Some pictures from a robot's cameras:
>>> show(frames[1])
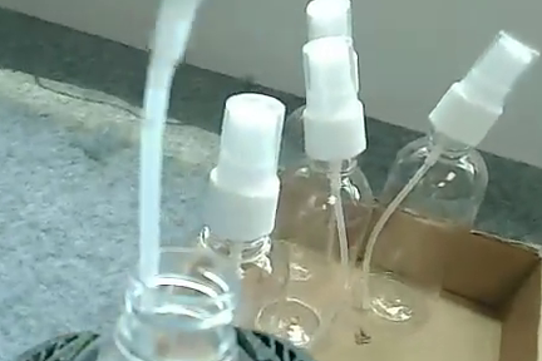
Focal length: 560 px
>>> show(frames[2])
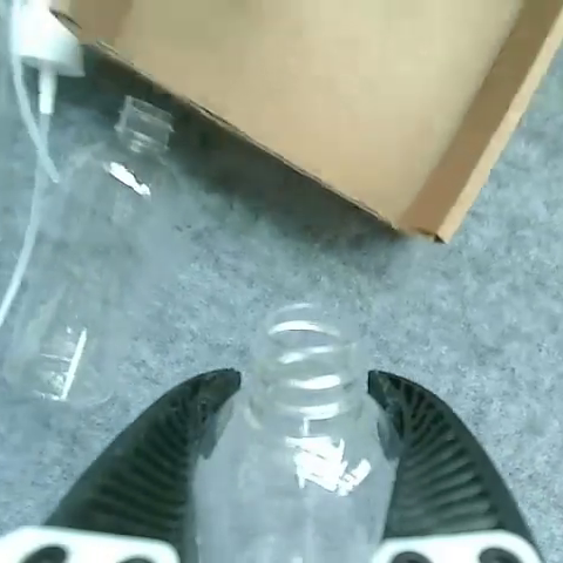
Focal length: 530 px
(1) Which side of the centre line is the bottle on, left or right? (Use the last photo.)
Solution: left
